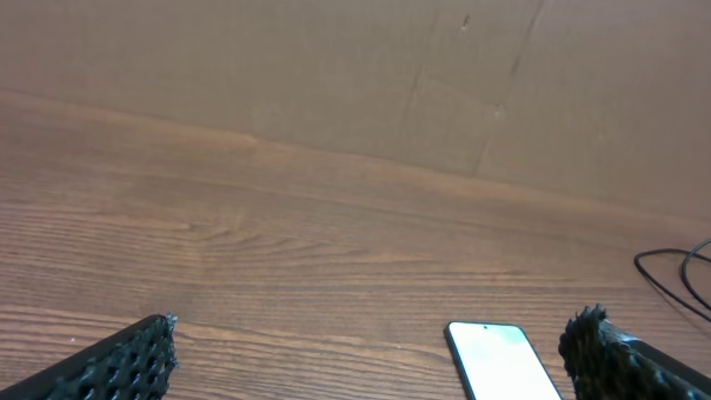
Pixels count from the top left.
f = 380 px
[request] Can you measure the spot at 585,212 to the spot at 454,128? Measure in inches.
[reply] 10.4 inches
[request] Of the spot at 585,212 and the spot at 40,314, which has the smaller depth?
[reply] the spot at 40,314
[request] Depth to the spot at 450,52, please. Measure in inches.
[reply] 22.4 inches
